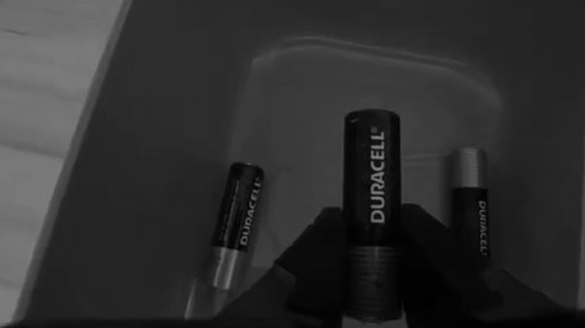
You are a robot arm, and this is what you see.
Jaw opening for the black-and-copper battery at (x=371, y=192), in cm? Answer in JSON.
{"estimate_cm": 1.2}
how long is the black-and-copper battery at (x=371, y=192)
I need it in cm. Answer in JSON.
{"estimate_cm": 4.5}
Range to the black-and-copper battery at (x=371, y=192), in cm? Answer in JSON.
{"estimate_cm": 9.6}
